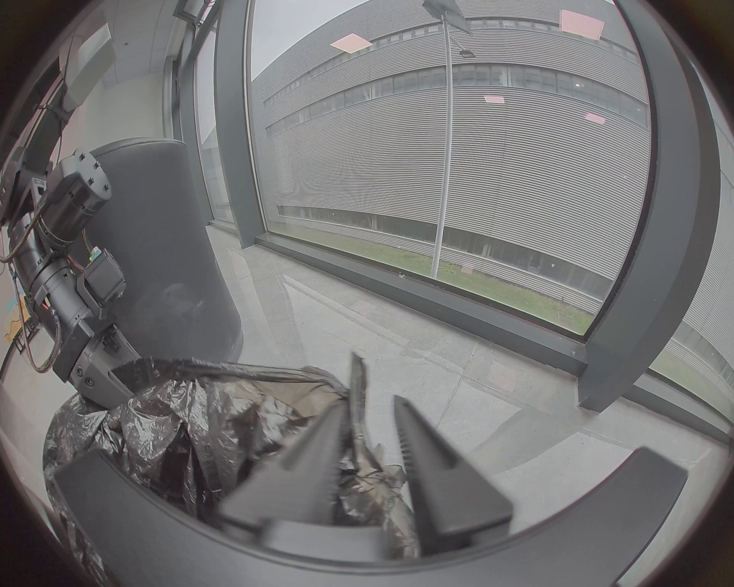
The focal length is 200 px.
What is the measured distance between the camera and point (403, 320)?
409 millimetres

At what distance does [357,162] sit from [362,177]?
4.4 cm

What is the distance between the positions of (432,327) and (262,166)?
0.894 m

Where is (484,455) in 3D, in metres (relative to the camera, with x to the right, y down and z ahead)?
(0.154, 0.206, 0.185)

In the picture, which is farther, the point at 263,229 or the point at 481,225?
the point at 263,229

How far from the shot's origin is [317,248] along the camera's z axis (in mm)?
692

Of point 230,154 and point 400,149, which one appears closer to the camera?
point 400,149

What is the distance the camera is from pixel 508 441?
0.190m

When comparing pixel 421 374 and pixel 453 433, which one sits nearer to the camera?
pixel 453 433

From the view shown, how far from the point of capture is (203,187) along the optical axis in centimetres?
121.2

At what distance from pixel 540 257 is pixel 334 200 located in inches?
21.91

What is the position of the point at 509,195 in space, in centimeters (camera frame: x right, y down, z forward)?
(27.5, -18.6, 29.9)

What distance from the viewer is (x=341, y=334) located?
39.1 centimetres

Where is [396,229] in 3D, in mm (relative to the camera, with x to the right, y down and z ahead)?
(83, -166, 490)

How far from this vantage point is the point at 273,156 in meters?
0.636

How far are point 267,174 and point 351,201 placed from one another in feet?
1.532

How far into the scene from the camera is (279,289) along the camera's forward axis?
1.796 feet

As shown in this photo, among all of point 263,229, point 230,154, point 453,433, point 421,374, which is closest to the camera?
point 453,433

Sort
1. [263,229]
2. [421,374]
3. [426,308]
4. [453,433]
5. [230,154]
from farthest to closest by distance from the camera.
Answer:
[263,229]
[230,154]
[426,308]
[421,374]
[453,433]

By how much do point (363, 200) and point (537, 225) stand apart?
0.418 meters

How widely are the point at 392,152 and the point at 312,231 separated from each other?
406 mm

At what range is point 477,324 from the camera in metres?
0.343

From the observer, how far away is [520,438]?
18.9cm
